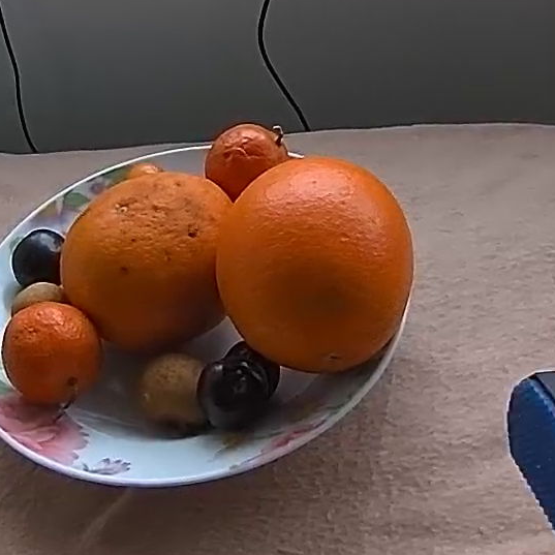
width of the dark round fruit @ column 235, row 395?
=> around 2.4 cm
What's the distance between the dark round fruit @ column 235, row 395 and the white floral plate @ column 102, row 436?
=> around 5.1 cm
